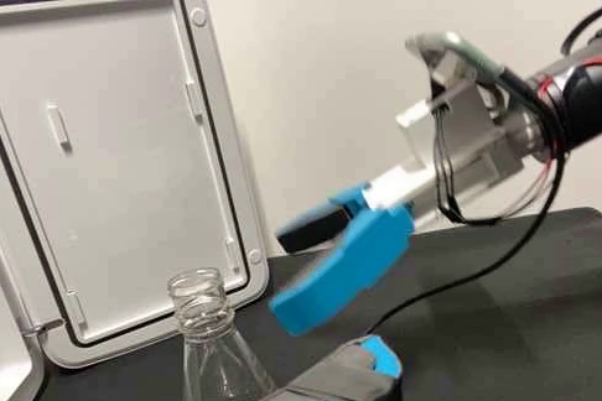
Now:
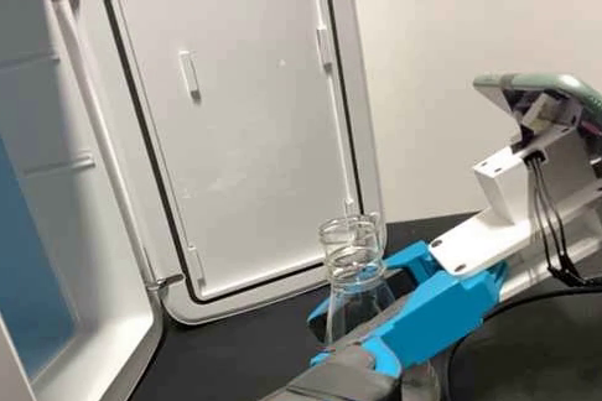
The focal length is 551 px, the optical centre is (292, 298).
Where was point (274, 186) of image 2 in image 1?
[153, 230]
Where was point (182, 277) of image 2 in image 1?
[62, 322]
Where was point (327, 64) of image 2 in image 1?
[198, 116]
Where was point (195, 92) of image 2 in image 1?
[65, 143]
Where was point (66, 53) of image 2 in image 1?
out of view
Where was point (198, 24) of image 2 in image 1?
[65, 80]
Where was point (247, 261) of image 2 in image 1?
[130, 303]
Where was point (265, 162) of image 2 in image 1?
[143, 208]
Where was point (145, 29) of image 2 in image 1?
[10, 86]
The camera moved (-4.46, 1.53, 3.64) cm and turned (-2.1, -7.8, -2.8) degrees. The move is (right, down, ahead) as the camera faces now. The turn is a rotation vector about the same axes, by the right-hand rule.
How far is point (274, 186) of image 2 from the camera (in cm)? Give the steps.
In image 1: (153, 230)
Lens distortion: small
Corrected for the turn = (153, 230) rotated by (2.1, 7.8, 2.8) degrees = (234, 206)
Parallax in x = 234 - 274 = -40 px
Pixels from centre = 234 - 292 = -58 px
Depth = (focal length · move right - pixels from centre · move ahead) / parallax = (551 · (-4.46) - (-58) · 3.64) / (-40) = (-2457.46 - (-211.12)) / (-40) = -2246.34 / (-40) = 56.2 cm
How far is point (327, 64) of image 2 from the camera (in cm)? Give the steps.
In image 1: (198, 116)
Lens distortion: small
Corrected for the turn = (198, 116) rotated by (2.1, 7.8, 2.8) degrees = (283, 93)
Parallax in x = 283 - 327 = -44 px
Pixels from centre = 283 - 292 = -9 px
Depth = (focal length · move right - pixels from centre · move ahead) / parallax = (551 · (-4.46) - (-9) · 3.64) / (-44) = (-2457.46 - (-32.76)) / (-44) = -2424.7 / (-44) = 55.1 cm
